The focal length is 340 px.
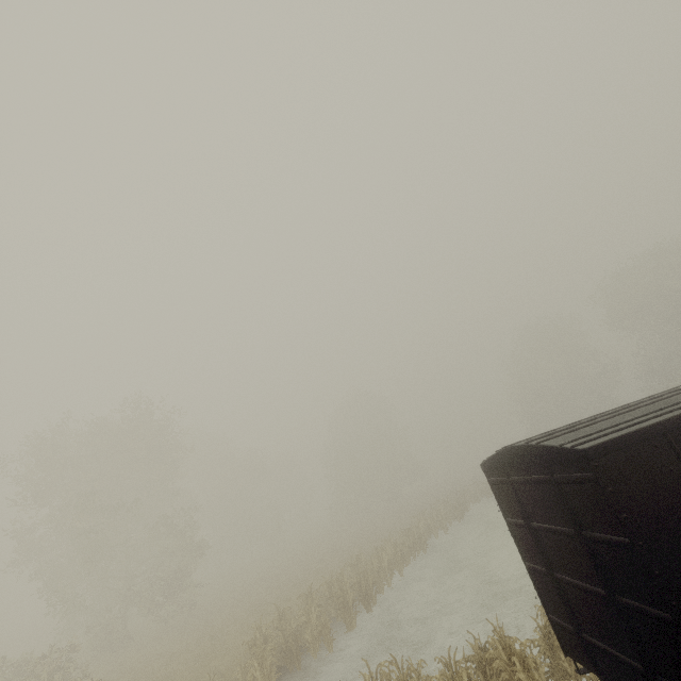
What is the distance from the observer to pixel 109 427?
2867cm

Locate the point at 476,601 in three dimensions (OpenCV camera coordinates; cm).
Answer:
(586, 1128, 1470)

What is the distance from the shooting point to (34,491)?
24359mm

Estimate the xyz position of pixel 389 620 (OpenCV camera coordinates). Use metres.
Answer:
(2.23, 12.65, 15.37)

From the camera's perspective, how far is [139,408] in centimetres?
2830

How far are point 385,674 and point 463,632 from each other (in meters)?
5.95

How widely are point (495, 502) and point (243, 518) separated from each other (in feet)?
99.6

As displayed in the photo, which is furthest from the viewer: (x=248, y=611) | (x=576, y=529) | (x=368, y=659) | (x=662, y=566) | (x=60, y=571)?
(x=60, y=571)

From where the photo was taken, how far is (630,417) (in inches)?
223

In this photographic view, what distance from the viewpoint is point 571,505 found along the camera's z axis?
212 inches

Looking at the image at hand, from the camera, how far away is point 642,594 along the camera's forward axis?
4527 millimetres

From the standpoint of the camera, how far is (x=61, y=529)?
23984mm

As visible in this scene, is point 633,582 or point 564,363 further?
point 564,363

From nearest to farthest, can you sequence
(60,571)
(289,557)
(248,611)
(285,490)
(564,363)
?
(248,611) → (60,571) → (289,557) → (564,363) → (285,490)

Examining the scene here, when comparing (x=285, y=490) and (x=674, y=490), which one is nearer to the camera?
(x=674, y=490)

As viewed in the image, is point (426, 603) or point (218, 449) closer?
point (426, 603)

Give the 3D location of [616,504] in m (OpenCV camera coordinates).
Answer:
(3.70, 2.20, 4.57)

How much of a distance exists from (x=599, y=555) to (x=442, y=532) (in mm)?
26215

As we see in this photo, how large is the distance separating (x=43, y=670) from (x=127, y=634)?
9256 mm
